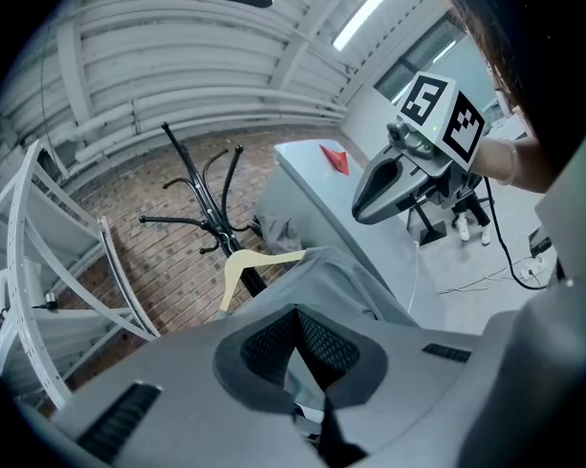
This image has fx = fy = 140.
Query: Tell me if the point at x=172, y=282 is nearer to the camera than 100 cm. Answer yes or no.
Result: yes
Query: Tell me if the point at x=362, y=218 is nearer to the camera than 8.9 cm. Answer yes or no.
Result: no
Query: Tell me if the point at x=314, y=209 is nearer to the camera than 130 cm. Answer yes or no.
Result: yes
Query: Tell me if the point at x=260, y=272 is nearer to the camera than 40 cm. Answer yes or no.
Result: no
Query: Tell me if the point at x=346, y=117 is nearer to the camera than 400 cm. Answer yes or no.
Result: yes
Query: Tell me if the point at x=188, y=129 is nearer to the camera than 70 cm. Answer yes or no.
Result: no
